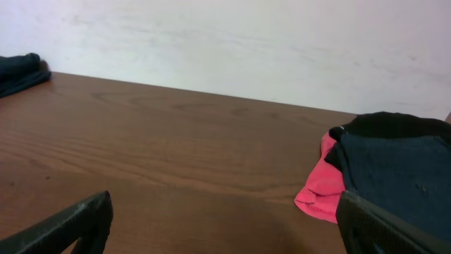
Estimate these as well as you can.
Sideways adjustment for the garment @ (317, 200)? Tell me briefly. The side-to-side move that centers the gripper on the garment @ (317, 200) is 13.0cm right.
If the hand keeps moving straight where it points, how far until the fingertips are level with the garment @ (317, 200)? Tell me briefly. The approach depth from the fingertips to the garment @ (317, 200) is about 17.6cm.
